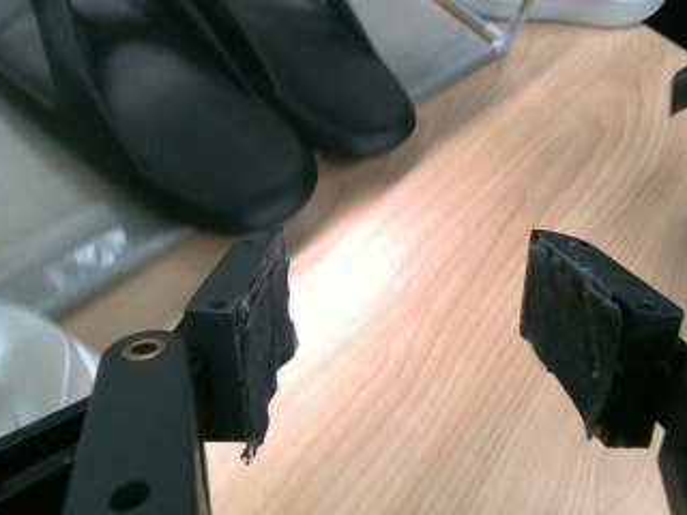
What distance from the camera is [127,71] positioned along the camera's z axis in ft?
0.859

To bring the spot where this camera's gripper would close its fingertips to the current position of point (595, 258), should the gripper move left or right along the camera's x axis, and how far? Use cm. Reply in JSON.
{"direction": "right", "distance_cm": 3.4}

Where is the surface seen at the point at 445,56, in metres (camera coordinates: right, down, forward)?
(0.085, -0.167, 0.383)

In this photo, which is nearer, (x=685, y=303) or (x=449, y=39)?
(x=685, y=303)

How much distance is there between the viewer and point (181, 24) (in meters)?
0.285

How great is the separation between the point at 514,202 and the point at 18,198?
300mm

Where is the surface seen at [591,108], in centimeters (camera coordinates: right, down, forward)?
(21.6, -13.0, 39.6)

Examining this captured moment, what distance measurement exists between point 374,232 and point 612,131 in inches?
9.76

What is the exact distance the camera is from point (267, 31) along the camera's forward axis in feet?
0.998

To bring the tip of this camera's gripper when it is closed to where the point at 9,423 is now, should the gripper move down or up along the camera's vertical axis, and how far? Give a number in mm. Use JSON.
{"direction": "down", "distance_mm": 42}

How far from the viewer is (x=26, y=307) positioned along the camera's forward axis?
221 millimetres

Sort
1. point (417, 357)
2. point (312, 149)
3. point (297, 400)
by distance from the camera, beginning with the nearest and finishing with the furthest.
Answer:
1. point (297, 400)
2. point (417, 357)
3. point (312, 149)

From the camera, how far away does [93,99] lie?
9.30 inches

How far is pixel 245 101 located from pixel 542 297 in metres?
0.222

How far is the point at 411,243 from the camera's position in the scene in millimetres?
287

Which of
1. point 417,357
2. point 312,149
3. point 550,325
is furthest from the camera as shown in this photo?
point 312,149

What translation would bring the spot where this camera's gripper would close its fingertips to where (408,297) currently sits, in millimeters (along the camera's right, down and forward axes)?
(24, 21, 157)

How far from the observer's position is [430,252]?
0.287 meters

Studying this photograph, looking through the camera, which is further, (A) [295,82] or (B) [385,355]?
(A) [295,82]

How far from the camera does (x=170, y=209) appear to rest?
24.0 cm

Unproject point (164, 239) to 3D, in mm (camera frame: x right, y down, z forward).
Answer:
(-95, -10, 252)

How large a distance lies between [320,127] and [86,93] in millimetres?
121

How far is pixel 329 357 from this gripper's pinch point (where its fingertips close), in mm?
141

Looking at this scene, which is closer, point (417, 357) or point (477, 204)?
point (417, 357)

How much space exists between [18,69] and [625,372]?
0.318 m

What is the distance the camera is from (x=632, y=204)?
343 millimetres

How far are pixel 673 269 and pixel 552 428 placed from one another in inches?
6.43
